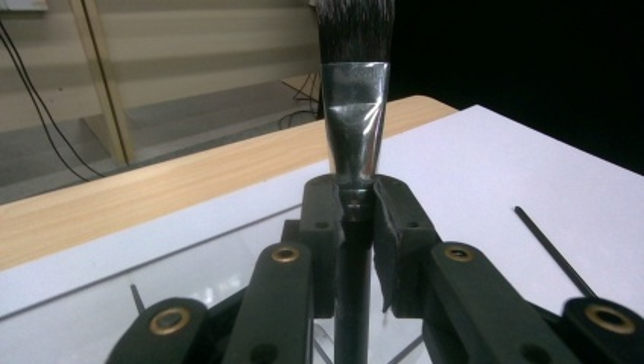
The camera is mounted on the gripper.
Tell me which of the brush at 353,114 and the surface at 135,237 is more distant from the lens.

the surface at 135,237

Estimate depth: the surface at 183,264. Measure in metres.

about 0.214 metres

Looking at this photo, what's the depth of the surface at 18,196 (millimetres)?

about 1112 millimetres

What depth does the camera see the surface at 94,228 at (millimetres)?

about 254 millimetres

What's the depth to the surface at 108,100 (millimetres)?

about 1165 millimetres

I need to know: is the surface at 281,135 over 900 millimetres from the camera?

nope

